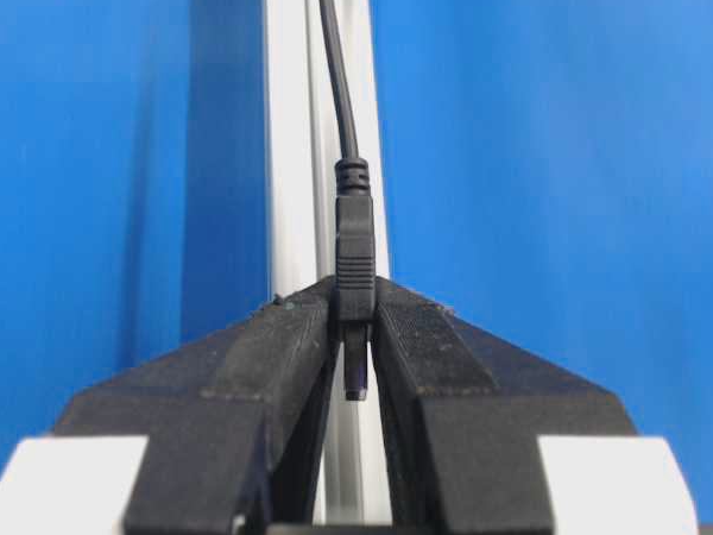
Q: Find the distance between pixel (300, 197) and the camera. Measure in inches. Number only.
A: 7.2
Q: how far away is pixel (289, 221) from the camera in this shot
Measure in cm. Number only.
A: 18.1
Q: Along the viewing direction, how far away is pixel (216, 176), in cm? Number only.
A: 20.4
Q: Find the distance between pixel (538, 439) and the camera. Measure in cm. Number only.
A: 6.8
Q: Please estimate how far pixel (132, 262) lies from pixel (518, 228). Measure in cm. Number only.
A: 10.3
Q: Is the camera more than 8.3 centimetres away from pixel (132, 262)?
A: Yep
